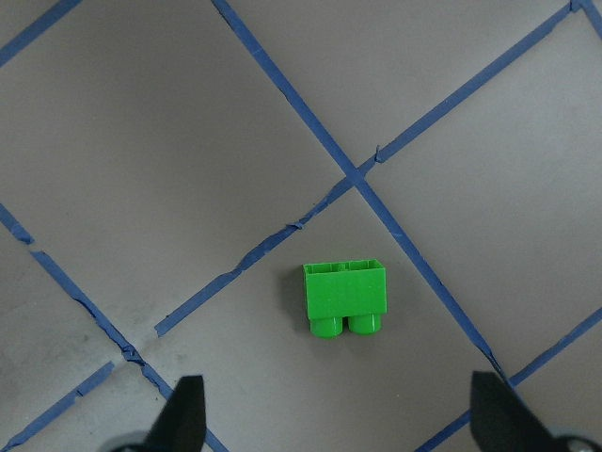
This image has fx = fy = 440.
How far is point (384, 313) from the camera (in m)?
0.377
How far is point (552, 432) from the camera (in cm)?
40.5
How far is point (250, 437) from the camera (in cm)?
38.5
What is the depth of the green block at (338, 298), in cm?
34.1
